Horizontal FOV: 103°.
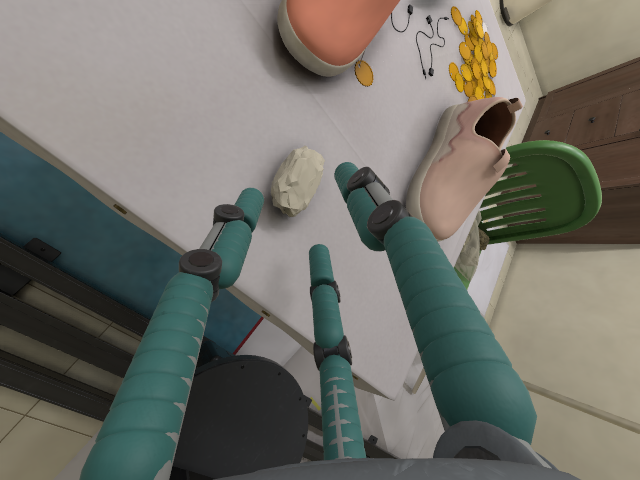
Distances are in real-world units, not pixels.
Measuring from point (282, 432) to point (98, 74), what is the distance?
79.3 cm

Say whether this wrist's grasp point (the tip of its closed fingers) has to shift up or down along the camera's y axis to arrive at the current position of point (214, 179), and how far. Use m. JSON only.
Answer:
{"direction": "up", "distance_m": 0.035}

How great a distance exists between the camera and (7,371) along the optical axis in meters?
0.55

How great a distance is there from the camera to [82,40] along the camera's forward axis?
0.536 ft

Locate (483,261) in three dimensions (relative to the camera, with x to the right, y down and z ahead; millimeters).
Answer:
(1127, 148, 1745)

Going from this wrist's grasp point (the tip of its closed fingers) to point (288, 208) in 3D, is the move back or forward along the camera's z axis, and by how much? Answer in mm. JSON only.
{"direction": "forward", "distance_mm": 53}

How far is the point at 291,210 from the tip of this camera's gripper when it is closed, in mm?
54

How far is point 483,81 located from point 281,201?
456mm

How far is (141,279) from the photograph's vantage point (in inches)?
27.75

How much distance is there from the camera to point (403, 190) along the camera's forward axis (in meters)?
0.33

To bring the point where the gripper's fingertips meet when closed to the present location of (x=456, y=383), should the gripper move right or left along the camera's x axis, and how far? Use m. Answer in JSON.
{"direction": "right", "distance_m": 0.033}

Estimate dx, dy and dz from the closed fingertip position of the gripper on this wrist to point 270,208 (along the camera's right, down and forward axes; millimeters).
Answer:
(-36, -15, 65)

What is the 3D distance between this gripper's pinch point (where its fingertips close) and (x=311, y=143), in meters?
0.12

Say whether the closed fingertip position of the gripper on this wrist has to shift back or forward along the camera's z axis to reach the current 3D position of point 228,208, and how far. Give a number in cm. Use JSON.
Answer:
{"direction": "back", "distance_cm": 3.5}

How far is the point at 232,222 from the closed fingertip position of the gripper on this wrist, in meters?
0.05

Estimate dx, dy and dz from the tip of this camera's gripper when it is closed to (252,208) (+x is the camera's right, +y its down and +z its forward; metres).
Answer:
(-0.029, -0.004, -0.023)

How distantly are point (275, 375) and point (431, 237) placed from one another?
0.69 m

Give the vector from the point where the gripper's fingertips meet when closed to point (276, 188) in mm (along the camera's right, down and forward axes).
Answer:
(-28, -30, 49)

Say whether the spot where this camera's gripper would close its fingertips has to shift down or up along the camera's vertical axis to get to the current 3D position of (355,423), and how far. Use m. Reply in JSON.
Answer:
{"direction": "down", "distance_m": 0.087}

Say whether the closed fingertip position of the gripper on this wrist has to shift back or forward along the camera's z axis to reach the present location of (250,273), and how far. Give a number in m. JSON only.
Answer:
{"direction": "forward", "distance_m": 0.054}
